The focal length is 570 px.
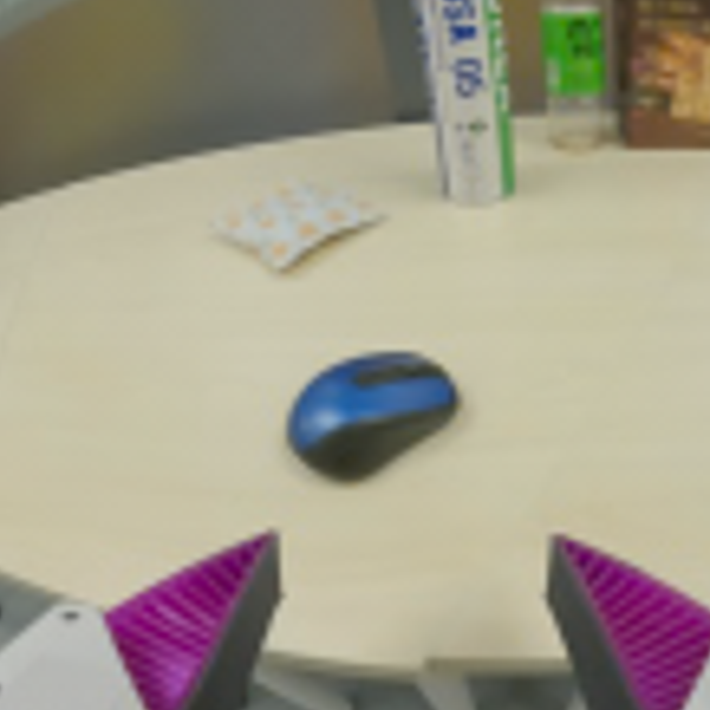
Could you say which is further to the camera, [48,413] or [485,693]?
[485,693]

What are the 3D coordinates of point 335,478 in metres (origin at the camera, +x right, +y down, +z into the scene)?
(-0.010, 0.062, 0.280)

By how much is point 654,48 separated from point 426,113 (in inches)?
12.10

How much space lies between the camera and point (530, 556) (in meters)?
0.232

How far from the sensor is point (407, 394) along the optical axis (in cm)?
28.4

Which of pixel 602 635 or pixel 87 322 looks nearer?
pixel 602 635

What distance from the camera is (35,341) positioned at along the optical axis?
0.466 m

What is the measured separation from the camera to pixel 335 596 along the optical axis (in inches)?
9.44

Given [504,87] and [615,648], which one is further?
[504,87]

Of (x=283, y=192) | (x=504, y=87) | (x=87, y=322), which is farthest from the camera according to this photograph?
(x=283, y=192)

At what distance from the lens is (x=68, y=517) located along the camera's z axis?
30.4 cm

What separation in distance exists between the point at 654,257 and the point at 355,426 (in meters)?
0.257

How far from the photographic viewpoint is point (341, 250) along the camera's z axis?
1.503 ft

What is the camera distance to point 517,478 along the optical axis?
0.264m

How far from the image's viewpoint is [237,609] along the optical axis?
118 millimetres

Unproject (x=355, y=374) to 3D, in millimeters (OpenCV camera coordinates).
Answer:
(0, 10, 290)

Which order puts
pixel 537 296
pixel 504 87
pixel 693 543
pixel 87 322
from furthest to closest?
pixel 87 322, pixel 504 87, pixel 537 296, pixel 693 543

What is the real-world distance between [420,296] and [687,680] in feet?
1.079

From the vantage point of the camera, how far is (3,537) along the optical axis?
30.0 cm

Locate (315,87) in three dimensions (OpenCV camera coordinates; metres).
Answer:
(-0.062, -0.376, 0.745)

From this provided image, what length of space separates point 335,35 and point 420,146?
0.244 m

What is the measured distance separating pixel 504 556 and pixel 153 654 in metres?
0.177

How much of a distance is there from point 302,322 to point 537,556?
0.231 meters
